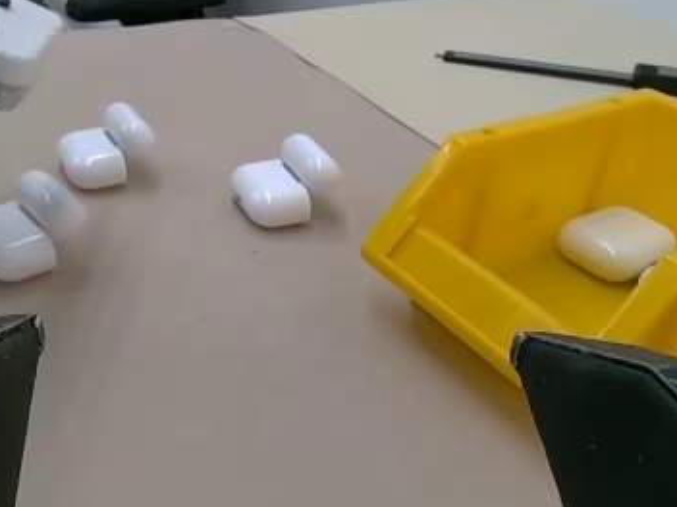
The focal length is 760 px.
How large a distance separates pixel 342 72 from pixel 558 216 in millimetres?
258

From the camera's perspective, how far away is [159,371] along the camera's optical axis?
0.30 meters

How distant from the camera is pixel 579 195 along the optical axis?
412 mm

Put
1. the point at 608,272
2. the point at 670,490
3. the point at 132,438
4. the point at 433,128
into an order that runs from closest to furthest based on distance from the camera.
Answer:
1. the point at 670,490
2. the point at 132,438
3. the point at 608,272
4. the point at 433,128

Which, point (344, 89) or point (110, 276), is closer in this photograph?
point (110, 276)

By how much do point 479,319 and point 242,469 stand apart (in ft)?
0.35

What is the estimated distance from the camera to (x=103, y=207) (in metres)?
0.41

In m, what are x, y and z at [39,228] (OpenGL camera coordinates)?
(-0.140, 0.012, -0.344)

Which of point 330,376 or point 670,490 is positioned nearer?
point 670,490

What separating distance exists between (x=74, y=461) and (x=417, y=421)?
128 millimetres

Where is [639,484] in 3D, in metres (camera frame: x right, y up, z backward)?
(0.029, -0.023, -0.078)

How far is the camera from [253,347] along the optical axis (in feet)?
1.05

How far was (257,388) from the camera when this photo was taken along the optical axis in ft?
0.98

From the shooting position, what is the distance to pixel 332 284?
367 mm

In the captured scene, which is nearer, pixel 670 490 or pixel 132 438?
pixel 670 490

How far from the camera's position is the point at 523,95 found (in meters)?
0.59

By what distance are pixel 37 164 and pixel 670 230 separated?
1.132 feet

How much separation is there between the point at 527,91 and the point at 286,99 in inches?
7.03

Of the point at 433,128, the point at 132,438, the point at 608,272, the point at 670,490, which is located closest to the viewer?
the point at 670,490

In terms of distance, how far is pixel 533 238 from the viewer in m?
0.40

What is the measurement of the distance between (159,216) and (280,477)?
193 mm

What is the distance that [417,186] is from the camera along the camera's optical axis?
0.34 meters

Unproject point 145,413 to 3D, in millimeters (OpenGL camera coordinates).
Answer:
(-73, -61, -282)
